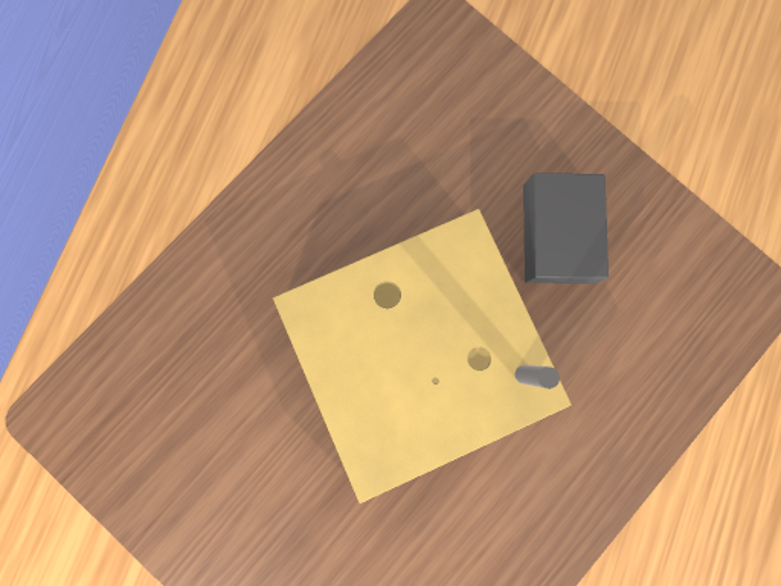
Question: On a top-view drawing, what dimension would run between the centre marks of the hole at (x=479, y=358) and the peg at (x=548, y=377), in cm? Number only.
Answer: 3.1

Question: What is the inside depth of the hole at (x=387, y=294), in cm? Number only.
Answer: 1.0

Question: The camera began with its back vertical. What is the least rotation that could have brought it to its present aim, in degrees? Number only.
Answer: 83

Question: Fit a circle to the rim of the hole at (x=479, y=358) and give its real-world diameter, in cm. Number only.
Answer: 1.6

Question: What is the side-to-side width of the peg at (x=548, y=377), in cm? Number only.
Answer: 1.2

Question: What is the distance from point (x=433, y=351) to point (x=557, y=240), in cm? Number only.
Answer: 11.5

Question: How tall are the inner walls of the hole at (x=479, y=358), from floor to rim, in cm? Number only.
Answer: 0.5

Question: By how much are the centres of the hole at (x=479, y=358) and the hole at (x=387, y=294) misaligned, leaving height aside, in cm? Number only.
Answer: 7.3

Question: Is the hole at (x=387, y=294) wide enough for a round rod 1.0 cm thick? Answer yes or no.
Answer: yes

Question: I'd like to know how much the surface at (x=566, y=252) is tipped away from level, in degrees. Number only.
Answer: 0

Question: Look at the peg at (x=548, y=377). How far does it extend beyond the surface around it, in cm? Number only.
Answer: 5.1

